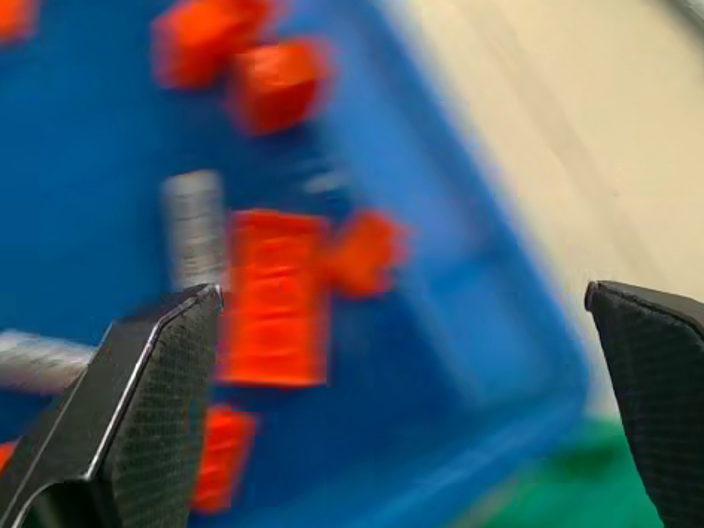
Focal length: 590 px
Query: From where the camera stands, is the surface at (x=196, y=418) or the surface at (x=167, y=252) closer?
Result: surface at (x=196, y=418)
Query: Find the distance between the surface at (x=609, y=337) and the camera. Report lengths in metres.
Result: 0.097
Query: Would the surface at (x=618, y=242) be farther from the viewpoint than the surface at (x=58, y=403)?
Result: yes
Query: i need the depth for the surface at (x=66, y=393)
Report lengths in metres.
Result: 0.065
Query: What is the distance between the camera and the surface at (x=658, y=409) in metres?
Result: 0.083
